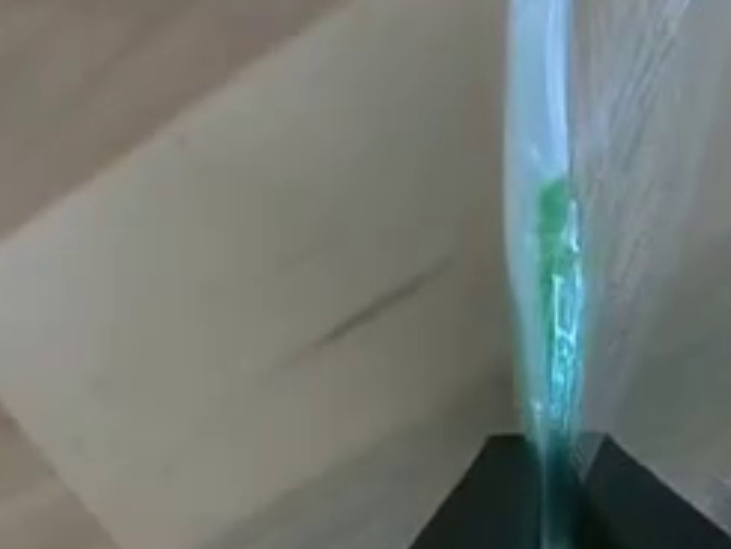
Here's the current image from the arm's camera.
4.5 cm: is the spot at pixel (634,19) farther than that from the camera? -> Yep
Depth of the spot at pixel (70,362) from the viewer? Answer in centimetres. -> 11.6 cm
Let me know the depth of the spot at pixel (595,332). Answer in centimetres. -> 10.7 cm
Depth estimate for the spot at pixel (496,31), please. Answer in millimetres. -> 100 mm
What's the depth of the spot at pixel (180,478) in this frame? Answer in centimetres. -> 11.8 cm
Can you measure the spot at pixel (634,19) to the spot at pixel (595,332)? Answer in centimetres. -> 3.4 cm
